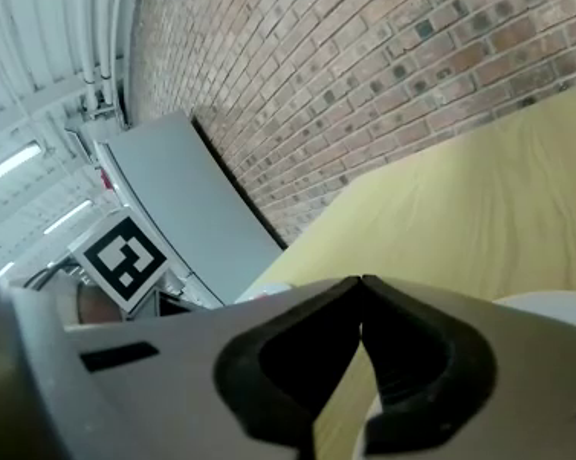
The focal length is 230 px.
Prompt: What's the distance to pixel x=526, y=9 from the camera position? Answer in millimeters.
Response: 155 millimeters.

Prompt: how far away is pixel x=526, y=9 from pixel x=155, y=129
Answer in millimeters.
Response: 1702 millimeters.

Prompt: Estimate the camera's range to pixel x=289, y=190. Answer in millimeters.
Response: 1207 millimeters.

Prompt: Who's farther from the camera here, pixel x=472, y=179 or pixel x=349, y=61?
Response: Pixel x=349, y=61.

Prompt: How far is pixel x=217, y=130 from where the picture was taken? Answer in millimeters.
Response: 1323 millimeters.

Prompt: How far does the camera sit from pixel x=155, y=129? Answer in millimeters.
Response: 1264 millimeters.

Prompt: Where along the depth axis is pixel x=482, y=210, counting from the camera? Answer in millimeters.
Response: 173 millimeters.

